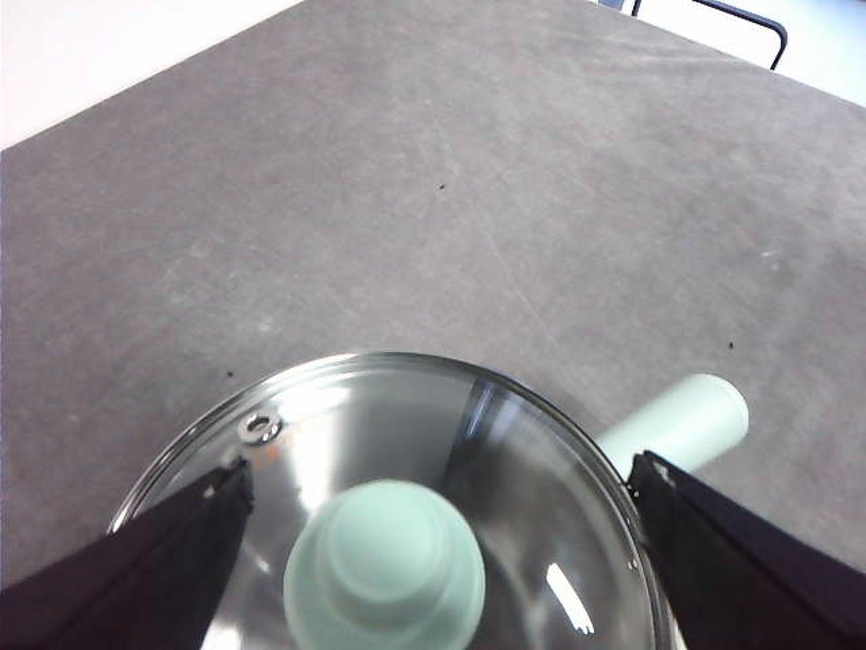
Aligning the TCP with the lid seen at (334,425) requires a shift to the left.
The approach depth from the fingertips to the lid seen at (334,425) is about 6.9 cm.
